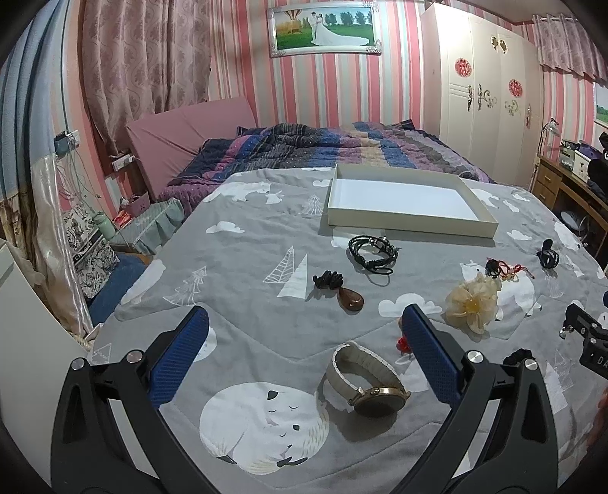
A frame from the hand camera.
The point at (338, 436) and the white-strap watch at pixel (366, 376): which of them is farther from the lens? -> white-strap watch at pixel (366, 376)
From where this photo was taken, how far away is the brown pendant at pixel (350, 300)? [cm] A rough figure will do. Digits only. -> 26
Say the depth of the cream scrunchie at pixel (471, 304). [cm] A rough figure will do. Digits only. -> 22
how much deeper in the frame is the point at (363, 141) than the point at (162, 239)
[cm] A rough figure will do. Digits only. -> 50
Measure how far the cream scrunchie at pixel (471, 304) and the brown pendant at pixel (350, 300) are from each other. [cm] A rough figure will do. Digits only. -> 15
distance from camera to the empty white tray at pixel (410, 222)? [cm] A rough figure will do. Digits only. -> 37
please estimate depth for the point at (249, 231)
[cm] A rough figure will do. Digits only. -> 40
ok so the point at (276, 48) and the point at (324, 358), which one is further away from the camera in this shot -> point at (276, 48)
